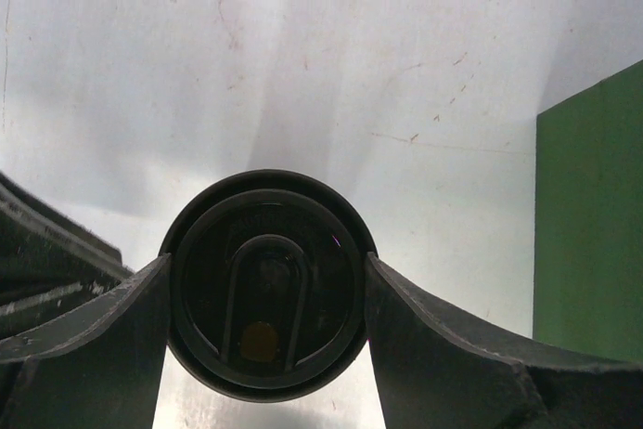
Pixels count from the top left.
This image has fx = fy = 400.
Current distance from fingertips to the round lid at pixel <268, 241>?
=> 1.4 centimetres
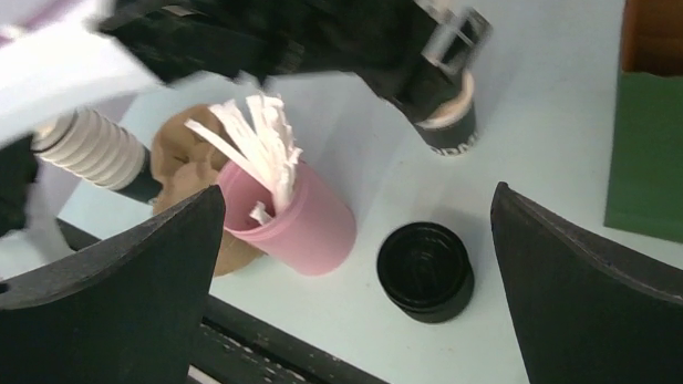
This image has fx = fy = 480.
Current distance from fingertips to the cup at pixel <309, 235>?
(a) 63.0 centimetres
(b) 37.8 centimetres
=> b
